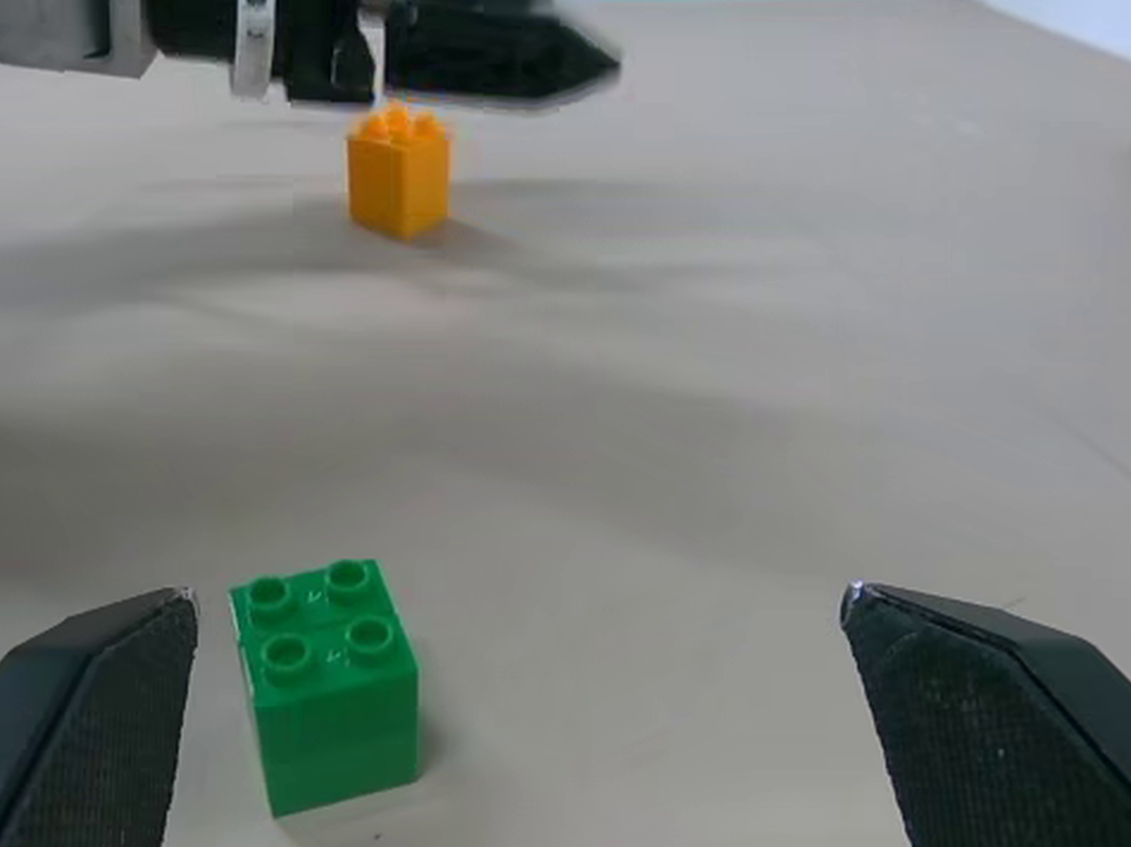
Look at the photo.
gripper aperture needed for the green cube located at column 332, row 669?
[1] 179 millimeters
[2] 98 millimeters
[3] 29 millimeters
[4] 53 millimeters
3
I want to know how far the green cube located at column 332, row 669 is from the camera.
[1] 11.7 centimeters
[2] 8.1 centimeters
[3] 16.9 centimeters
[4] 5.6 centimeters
3
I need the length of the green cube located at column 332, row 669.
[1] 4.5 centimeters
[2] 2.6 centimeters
1
